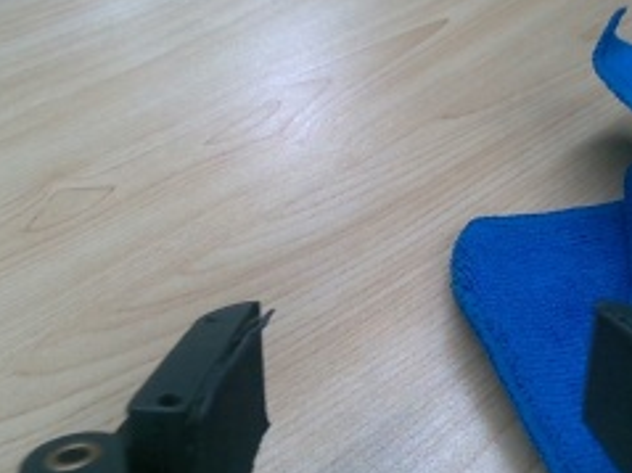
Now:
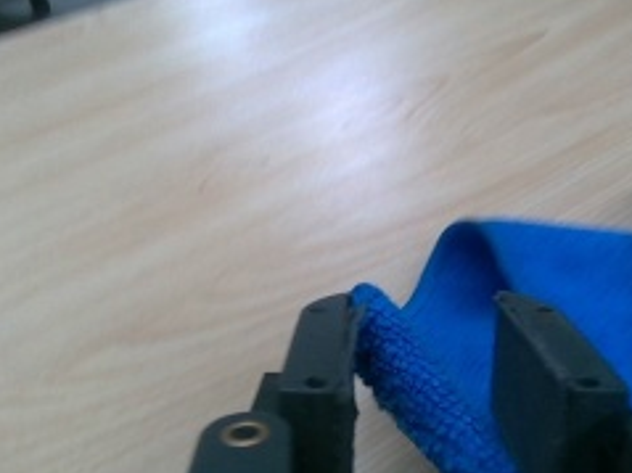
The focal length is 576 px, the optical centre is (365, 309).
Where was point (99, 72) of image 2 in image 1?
out of view
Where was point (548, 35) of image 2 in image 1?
[448, 26]
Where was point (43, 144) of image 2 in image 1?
out of view
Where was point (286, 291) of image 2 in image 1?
[127, 354]
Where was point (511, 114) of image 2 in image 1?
[403, 121]
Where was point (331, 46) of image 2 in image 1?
[205, 40]
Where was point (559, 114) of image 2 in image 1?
[455, 120]
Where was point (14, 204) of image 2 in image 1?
out of view
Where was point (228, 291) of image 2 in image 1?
[57, 357]
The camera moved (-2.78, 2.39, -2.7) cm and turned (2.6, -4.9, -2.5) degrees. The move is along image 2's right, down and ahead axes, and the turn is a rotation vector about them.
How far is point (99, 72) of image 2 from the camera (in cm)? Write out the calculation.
In image 1: out of view, so can't triangulate
Estimated depth ≈ 28.7 cm
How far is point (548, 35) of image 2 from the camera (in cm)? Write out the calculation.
In image 1: (448, 26)
Lens distortion: small
Corrected for the turn = (448, 26) rotated by (-2.6, 4.9, 2.5) degrees = (508, 58)
Disparity in x = 508 - 548 = -40 px
Pixels from centre = 508 - 365 = 143 px
Depth = (focal length * move right - pixels from centre * move ahead) / disparity = (576 * (-2.78) - 143 * (-2.7)) / (-40) = (-1601.28 - (-386.1)) / (-40) = -1215.18 / (-40) = 30.4 cm
